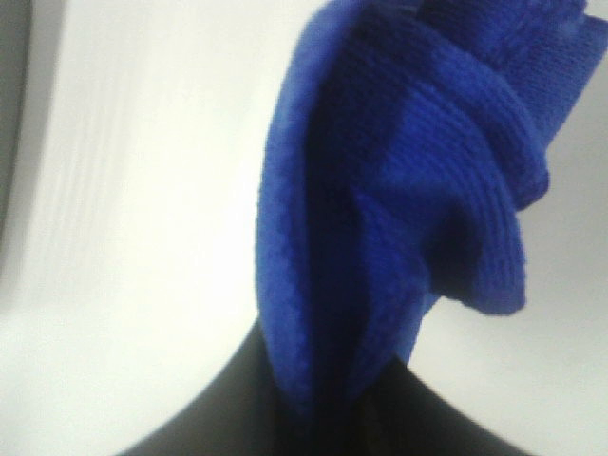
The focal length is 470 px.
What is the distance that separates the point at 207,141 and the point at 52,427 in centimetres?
30.2

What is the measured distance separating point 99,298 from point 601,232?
1.170ft

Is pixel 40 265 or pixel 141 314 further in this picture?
pixel 40 265

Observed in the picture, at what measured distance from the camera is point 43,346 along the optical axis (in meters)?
0.428

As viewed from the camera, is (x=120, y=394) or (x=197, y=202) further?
(x=120, y=394)

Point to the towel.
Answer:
(399, 190)

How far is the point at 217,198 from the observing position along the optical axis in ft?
1.089

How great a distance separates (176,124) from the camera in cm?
34.3

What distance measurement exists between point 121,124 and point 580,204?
31.3 cm

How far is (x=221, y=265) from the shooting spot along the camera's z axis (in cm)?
33.4

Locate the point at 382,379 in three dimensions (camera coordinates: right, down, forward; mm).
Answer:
(13, 28, 81)

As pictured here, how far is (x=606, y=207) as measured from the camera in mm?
228

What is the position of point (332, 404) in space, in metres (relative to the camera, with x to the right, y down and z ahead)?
(0.005, 0.036, 0.088)

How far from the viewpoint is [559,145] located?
0.234 m

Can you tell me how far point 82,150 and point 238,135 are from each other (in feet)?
0.508

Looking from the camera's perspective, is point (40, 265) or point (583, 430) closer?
point (583, 430)

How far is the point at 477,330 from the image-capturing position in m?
0.260

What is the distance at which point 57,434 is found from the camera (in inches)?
16.69
